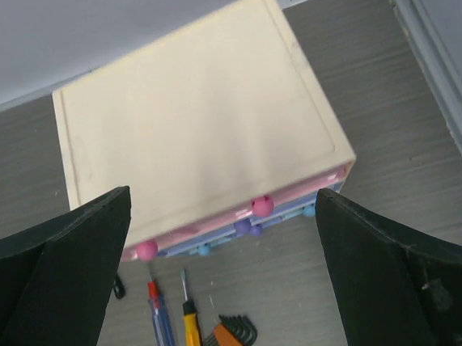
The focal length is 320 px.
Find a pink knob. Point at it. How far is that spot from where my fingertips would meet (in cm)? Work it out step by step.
Where the fingertips would meet: pixel (221, 193), depth ≈ 14.9 cm
Pink knob: pixel (261, 204), depth ≈ 25.5 cm
Ahead = object depth - fingertip depth = 25.5 - 14.9 = 10.6 cm
Right of the fingertips ≈ 3.1 cm
Down from the fingertips ≈ 2.2 cm
Total distance = √(ahead² + right² + down²) = √(10.6² + 3.1² + 2.2²) = 11.3 cm
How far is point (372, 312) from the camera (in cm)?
9.1
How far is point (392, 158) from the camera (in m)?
0.438
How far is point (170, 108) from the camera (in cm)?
26.8
